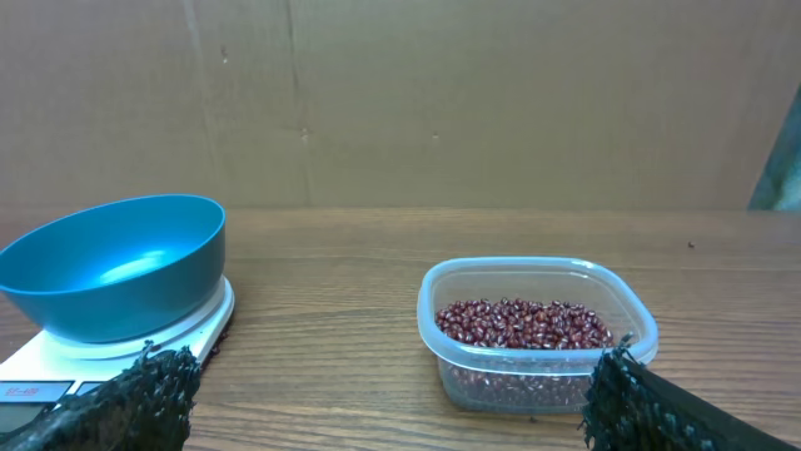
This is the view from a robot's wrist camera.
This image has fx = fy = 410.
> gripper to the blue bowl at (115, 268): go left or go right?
left
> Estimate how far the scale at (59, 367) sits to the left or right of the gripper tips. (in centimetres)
left 26.4
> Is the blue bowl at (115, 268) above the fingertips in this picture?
yes
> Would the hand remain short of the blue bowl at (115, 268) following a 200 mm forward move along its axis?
yes
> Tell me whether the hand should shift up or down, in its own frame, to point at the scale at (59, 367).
down
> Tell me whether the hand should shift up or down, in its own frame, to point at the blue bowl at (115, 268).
down
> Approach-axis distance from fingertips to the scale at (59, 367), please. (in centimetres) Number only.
16.5
